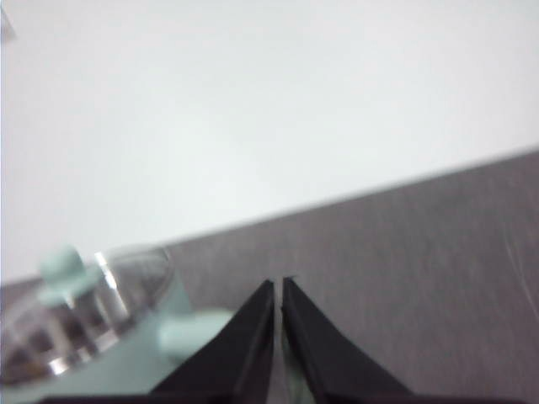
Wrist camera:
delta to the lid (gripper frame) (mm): left by 158, down by 121, forward by 155
